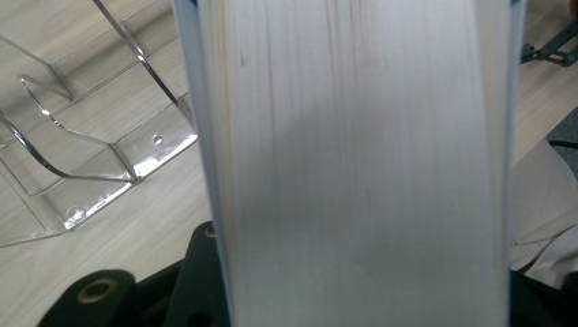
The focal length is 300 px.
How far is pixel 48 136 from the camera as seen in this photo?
0.921ft

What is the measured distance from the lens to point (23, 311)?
0.266 m

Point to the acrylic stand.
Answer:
[82, 157]

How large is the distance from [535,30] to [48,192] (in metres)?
0.564

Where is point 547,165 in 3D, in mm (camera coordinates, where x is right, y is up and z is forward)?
(357, -2, 406)

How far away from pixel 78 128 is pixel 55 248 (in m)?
0.115

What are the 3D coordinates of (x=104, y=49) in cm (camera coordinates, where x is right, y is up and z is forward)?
(-18.5, 11.4, 29.4)

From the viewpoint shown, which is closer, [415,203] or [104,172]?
[415,203]

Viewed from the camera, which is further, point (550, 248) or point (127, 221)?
point (550, 248)

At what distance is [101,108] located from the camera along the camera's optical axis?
0.947 feet

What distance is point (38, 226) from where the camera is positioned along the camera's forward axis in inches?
10.73

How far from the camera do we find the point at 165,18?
30.4cm

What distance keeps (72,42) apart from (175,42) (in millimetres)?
98

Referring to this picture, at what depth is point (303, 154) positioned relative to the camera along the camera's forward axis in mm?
57

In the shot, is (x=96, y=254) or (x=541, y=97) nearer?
(x=96, y=254)

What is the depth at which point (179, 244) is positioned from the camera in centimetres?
28.7

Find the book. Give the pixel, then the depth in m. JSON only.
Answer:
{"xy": [355, 164], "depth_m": 0.057}

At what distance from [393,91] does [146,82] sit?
11.73 inches

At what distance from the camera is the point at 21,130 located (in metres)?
0.278
